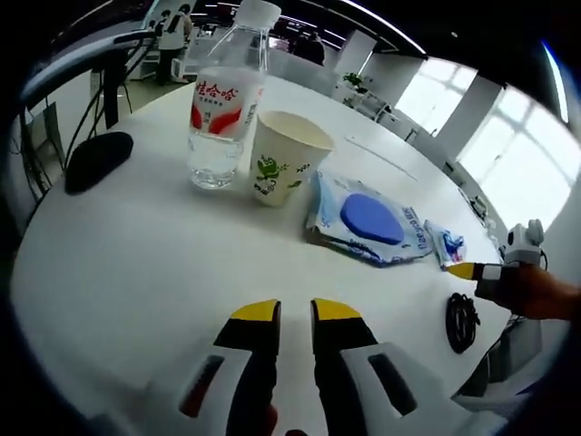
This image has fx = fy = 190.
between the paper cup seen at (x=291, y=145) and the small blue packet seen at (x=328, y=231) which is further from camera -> The small blue packet is further.
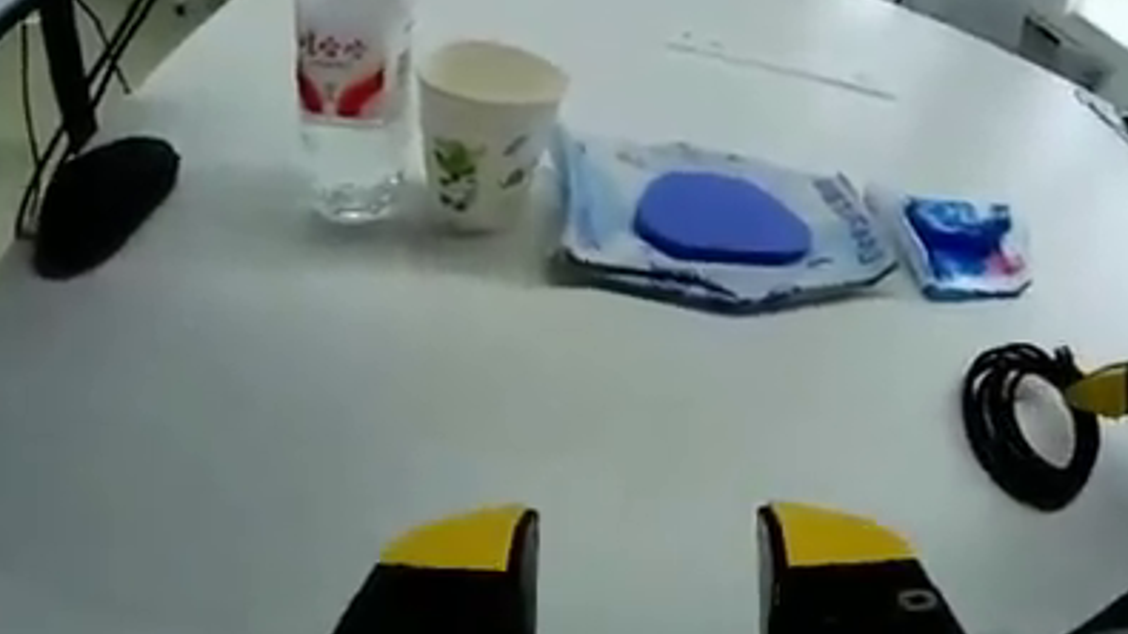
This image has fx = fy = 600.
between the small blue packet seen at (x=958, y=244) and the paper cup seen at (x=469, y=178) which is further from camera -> The small blue packet is further.
